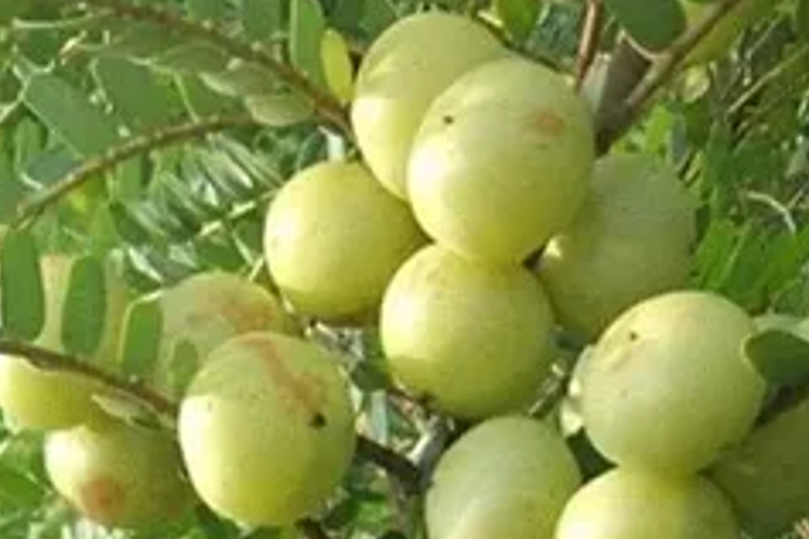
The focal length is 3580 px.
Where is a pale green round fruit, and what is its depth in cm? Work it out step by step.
Pixel: (500, 162)
Edges: (459, 250), (547, 69)
Size in the image = √((547 − 459)² + (250 − 69)²) = 201 px
Physical size ≈ 3.3 cm
Distance from the camera = focal length × physical size / size in the image = 3580 × 3.3 / 201 = 58.8 cm
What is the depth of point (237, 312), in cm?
61.4
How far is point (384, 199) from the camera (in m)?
0.617
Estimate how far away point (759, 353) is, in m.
0.574
